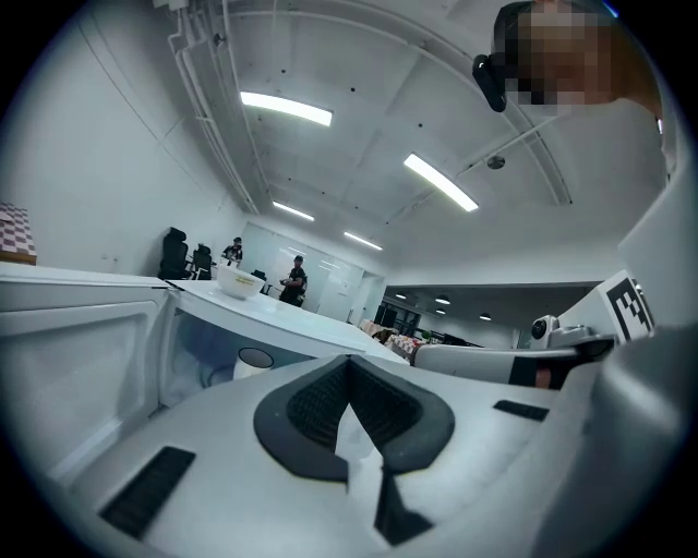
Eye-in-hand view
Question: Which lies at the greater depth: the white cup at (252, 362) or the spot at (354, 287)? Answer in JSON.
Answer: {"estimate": "spot at (354, 287)"}

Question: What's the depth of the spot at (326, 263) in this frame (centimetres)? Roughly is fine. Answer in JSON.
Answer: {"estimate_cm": 540}

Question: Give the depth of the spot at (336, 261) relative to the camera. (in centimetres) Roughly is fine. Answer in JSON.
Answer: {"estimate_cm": 548}

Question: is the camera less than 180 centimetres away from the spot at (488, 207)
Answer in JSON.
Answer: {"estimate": false}

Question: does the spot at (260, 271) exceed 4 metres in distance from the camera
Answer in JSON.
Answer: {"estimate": true}

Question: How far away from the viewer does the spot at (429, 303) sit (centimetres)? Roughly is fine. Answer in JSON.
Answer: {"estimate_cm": 511}

